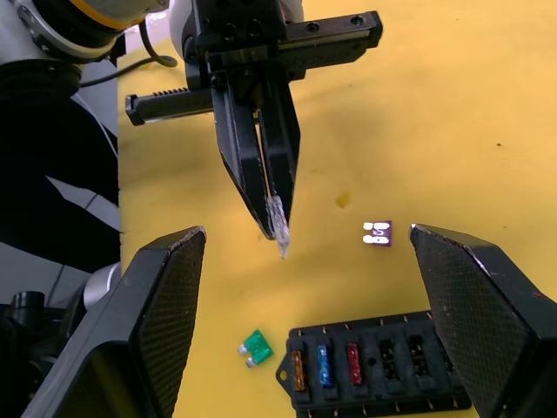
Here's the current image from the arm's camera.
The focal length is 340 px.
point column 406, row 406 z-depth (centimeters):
17.2
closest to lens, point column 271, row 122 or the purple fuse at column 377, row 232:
point column 271, row 122
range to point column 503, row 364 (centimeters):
6.3
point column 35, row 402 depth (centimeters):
4.9
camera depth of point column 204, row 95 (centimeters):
15.9
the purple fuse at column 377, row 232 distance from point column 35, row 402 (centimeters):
20.6
